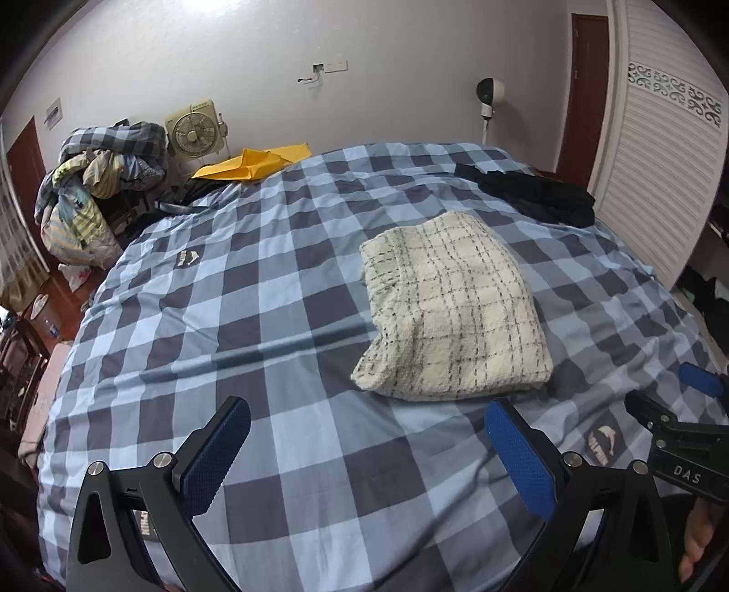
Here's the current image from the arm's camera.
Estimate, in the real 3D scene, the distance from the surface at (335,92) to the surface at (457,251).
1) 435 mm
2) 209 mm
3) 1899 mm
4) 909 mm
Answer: 3)
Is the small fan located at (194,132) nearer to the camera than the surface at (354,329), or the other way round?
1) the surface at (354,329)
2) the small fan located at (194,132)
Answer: 1)
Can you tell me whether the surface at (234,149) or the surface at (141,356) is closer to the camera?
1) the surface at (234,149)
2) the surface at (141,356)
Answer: 2)
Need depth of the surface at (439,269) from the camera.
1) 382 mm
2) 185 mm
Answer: 1)
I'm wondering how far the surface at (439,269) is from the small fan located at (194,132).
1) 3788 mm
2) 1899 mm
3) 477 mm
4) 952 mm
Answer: 2)
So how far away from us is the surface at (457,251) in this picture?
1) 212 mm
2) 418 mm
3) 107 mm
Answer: 2)
